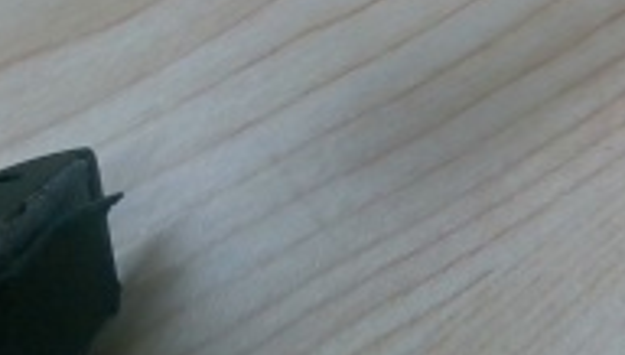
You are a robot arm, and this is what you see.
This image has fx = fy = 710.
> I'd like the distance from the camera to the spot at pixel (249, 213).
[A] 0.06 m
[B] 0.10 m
B
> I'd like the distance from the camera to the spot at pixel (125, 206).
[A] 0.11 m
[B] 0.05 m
A
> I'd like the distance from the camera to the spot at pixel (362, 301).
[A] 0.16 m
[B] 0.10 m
B
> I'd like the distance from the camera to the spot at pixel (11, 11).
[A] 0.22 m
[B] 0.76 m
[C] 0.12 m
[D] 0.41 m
C
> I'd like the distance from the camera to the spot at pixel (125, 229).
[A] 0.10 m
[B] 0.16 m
A
